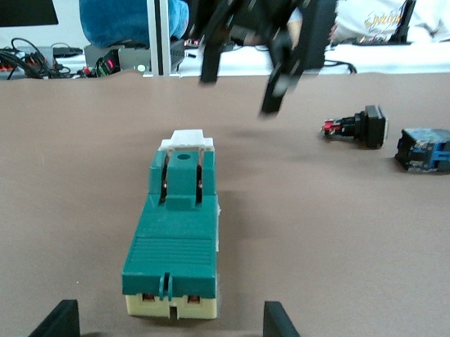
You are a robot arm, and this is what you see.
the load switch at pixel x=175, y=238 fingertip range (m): 0.043
